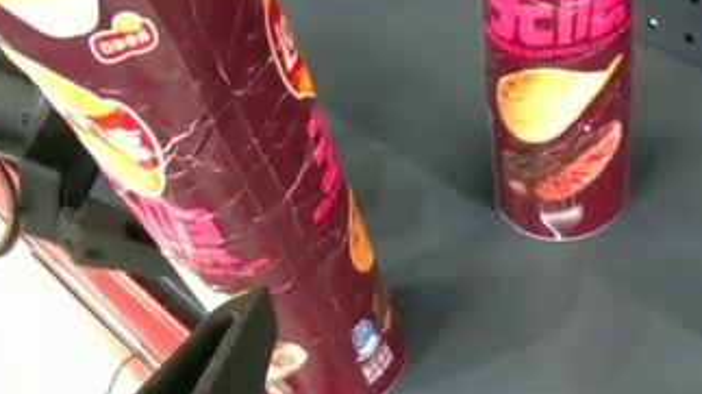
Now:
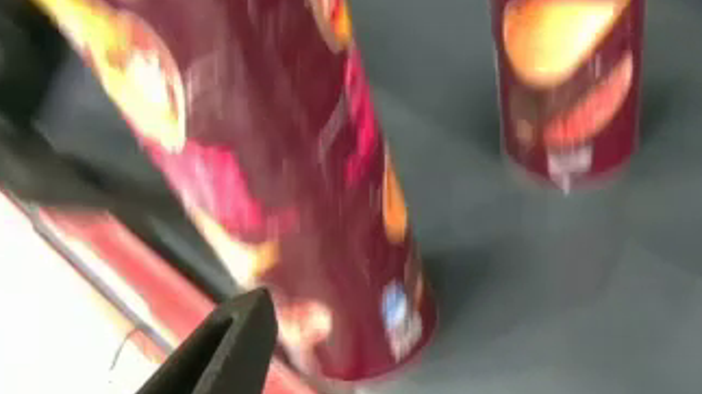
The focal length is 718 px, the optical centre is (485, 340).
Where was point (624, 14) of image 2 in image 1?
[613, 85]
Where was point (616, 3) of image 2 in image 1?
[604, 77]
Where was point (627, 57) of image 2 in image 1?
[616, 124]
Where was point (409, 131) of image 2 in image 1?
[406, 182]
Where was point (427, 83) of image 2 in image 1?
[424, 134]
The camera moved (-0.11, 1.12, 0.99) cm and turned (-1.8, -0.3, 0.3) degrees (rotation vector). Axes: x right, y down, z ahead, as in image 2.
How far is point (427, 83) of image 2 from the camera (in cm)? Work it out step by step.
Match in image 1: (424, 134)
Lens distortion: small
Without the rotation = (424, 134) rotated by (1.8, 0.3, -0.3) degrees = (426, 110)
Parallax in y = 110 - 83 = 27 px
Pixels from centre = 110 - 340 = -230 px
Depth = (focal length * move down - pixels from centre * move ahead) / parallax = (718 * 1.12 - (-230) * 0.99) / 27 = (804.16 - (-227.7)) / 27 = 1031.86 / 27 = 38.2 cm
